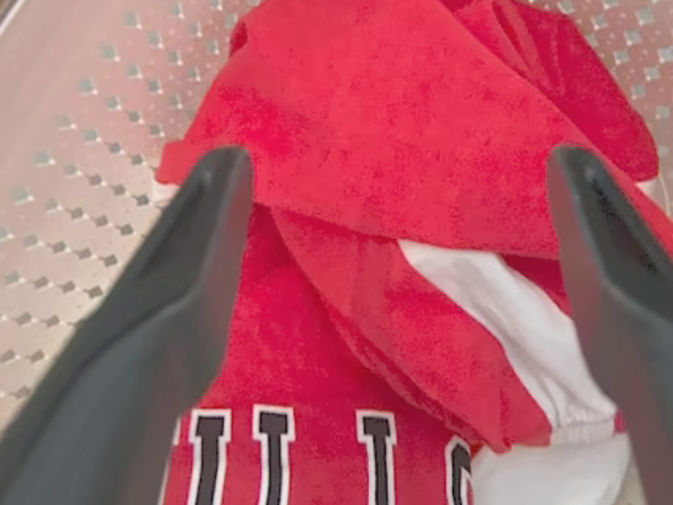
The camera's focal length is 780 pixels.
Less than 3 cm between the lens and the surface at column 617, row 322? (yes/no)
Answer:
No
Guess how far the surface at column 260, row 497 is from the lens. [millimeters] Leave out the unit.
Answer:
237
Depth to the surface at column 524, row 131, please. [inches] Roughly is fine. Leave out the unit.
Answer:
8
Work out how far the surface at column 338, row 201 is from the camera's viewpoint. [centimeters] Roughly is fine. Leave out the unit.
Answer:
22
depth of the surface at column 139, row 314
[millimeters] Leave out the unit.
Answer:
84
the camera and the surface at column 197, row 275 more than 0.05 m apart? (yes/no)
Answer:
Yes
